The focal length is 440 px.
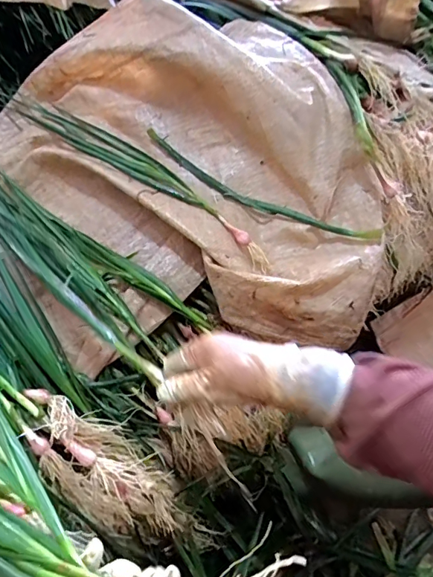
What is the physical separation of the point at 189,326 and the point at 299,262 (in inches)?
5.80

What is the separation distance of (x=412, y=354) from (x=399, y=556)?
0.318m

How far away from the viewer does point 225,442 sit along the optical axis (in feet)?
1.611

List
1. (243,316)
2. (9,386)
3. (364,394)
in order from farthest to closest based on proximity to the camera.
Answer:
(243,316) → (9,386) → (364,394)

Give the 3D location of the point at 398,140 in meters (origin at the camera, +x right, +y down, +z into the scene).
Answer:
(0.216, -0.176, 0.527)

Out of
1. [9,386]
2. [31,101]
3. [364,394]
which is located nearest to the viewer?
[364,394]

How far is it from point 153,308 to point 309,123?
27.4 centimetres

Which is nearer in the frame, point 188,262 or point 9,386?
point 9,386

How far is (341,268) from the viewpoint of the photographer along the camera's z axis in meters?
0.477

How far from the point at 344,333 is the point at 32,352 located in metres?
0.344

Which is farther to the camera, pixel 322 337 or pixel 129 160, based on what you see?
pixel 129 160

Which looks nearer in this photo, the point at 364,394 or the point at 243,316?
the point at 364,394

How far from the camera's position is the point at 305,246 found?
52.6cm

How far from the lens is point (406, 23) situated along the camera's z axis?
22.33 inches

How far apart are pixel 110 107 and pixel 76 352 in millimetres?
328

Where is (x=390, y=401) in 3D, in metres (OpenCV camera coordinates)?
(0.123, 0.080, 0.312)

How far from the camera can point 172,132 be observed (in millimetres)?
578

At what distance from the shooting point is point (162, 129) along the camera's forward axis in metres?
0.579

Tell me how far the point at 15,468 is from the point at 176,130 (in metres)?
0.433

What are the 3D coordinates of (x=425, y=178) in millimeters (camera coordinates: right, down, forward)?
(257, -136, 545)

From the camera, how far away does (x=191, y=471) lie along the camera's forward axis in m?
0.486

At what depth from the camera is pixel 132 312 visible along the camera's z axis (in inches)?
20.00

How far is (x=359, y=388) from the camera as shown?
0.322 meters
